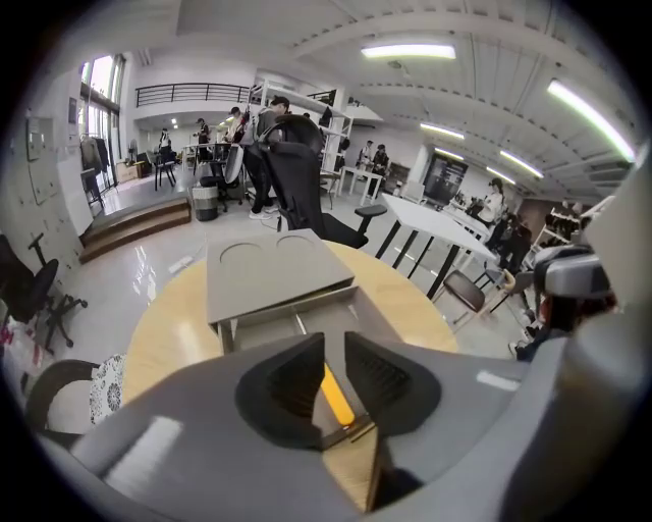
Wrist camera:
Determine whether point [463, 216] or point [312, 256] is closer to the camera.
point [312, 256]
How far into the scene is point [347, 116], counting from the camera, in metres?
2.547
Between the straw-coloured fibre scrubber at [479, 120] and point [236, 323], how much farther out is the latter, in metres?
not in view
